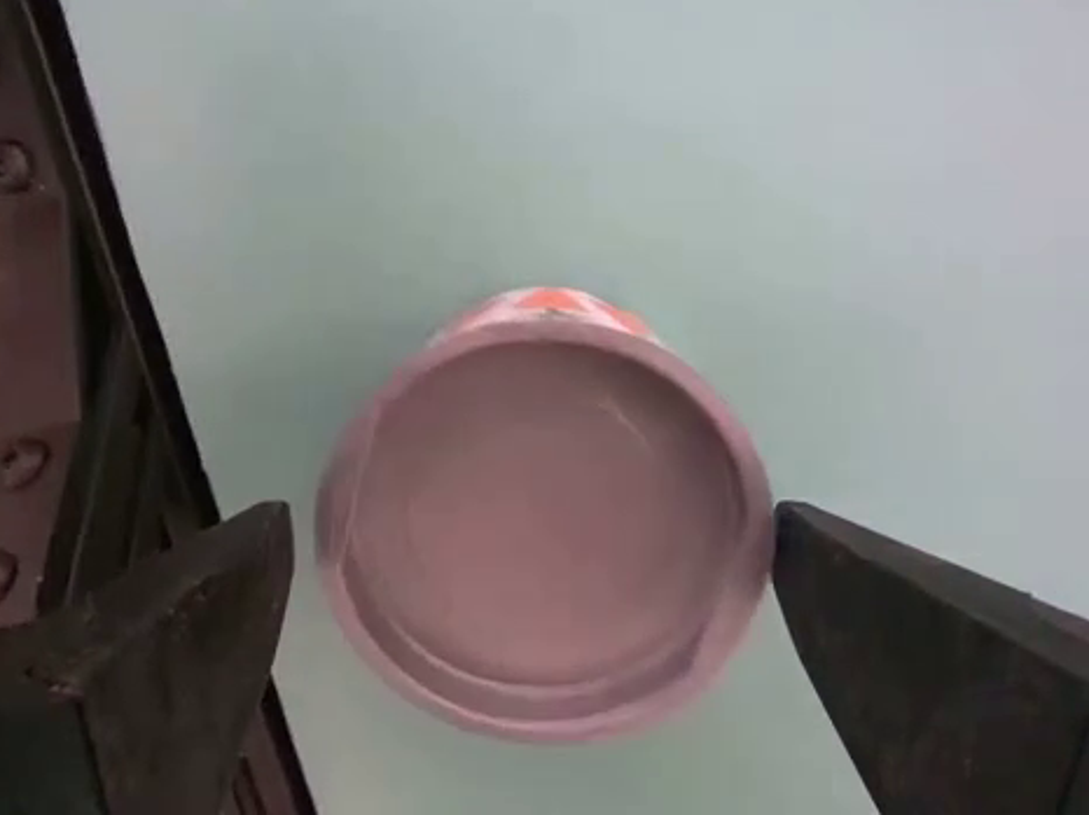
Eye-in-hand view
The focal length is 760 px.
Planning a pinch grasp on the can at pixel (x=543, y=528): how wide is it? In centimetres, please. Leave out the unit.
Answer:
6.1
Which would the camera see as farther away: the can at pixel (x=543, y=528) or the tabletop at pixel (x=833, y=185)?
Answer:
tabletop
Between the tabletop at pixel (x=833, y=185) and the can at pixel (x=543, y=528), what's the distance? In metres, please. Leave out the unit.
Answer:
0.090
